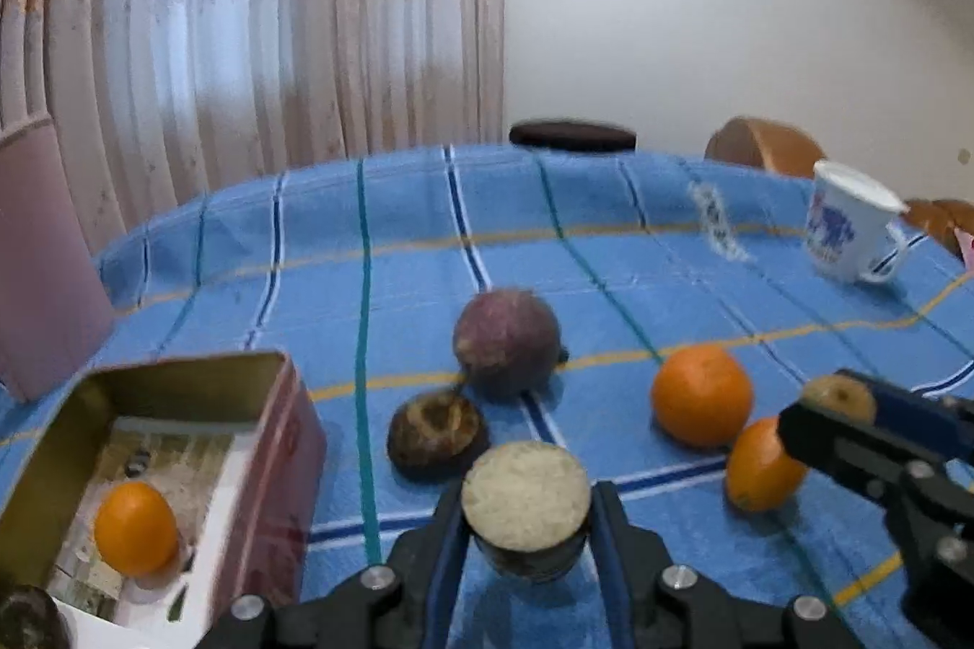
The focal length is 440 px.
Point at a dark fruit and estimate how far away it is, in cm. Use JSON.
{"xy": [439, 435], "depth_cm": 16.4}
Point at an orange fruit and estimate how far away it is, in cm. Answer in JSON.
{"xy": [700, 395], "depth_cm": 17.3}
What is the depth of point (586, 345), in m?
0.241
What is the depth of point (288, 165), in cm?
104.4
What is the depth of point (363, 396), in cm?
20.3
